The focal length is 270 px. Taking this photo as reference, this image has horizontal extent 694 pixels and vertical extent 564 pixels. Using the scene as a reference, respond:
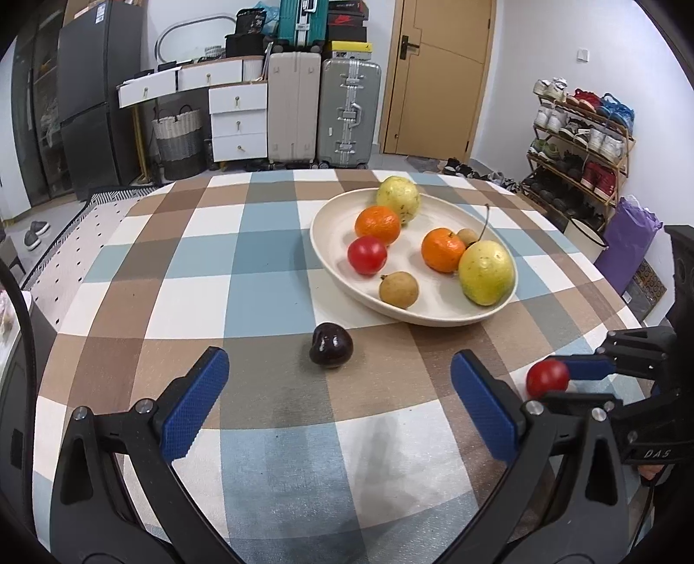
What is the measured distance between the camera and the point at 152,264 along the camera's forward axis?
0.792ft

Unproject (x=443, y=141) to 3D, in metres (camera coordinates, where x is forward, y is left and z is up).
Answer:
(2.582, -1.159, 1.478)

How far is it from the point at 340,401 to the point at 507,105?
3169 mm

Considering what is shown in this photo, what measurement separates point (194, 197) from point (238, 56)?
164.0 cm

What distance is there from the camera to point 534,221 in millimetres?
427

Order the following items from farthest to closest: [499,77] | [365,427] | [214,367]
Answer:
[499,77] → [365,427] → [214,367]

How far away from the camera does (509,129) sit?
6.777 feet

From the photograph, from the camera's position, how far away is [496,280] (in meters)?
0.206

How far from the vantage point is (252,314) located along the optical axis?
0.210m

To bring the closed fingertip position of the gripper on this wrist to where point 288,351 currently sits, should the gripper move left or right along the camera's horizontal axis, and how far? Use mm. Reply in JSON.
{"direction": "left", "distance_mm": 38}

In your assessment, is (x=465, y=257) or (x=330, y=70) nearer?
(x=465, y=257)

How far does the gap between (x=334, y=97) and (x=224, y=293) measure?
186.9 centimetres

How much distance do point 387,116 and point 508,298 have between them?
264.5cm

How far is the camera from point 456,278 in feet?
0.858

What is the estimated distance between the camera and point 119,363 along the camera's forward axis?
0.498ft

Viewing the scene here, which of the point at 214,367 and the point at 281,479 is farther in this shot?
the point at 281,479

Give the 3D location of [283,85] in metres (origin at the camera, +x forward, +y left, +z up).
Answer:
(1.430, 0.378, 1.244)

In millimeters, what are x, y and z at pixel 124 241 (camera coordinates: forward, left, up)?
(269, 287, 42)

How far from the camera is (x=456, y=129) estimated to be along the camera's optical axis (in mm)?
2502

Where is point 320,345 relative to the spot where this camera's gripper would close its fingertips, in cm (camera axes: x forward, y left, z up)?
(4.0, 1.3, -1.3)

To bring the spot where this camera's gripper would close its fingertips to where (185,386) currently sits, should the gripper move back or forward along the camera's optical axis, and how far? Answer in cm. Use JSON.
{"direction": "back", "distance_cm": 5.7}

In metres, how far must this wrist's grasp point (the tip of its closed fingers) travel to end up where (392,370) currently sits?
0.075

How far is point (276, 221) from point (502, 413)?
0.308 metres

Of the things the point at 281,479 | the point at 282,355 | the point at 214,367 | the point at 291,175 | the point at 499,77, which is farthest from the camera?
the point at 499,77

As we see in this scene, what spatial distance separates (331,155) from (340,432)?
2.018 m

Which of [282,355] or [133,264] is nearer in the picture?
[282,355]

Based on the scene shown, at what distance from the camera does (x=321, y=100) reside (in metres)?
1.603
